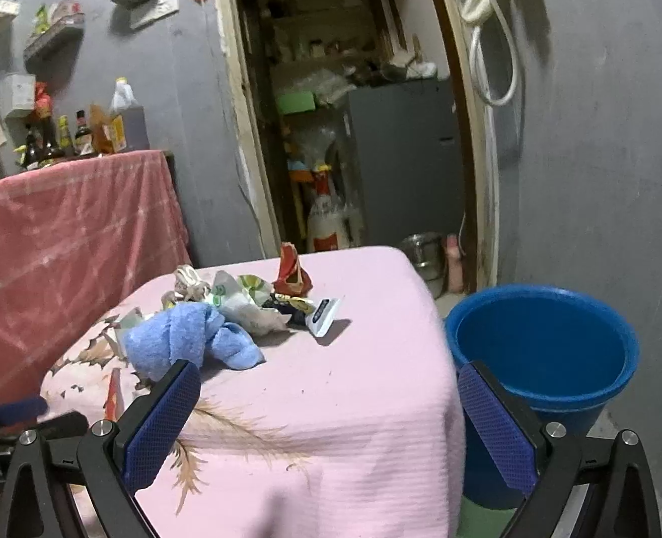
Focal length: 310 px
[request] How far does pixel column 421, row 30 sit from the blue bucket @ column 545, row 339?
a: 81.8 centimeters
b: 167.3 centimeters
c: 40.0 centimeters
[reply] b
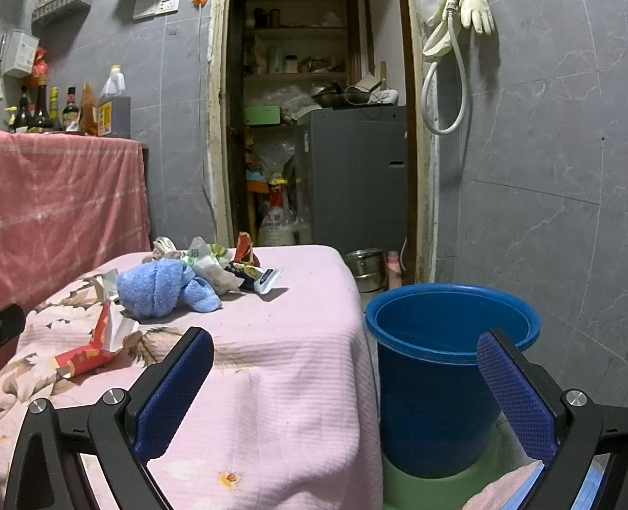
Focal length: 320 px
[request] How far does the blue bucket @ column 448, row 357 sit from the green basin @ column 426, row 496?
a: 95.9 centimeters
b: 65.0 centimeters
c: 29.8 centimeters
d: 44.0 centimeters
[reply] c
